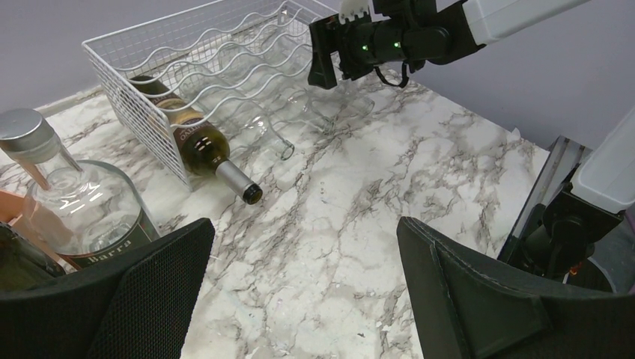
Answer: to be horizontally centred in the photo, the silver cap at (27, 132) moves right.
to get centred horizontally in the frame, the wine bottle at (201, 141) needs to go right.
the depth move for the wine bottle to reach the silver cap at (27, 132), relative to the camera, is closer
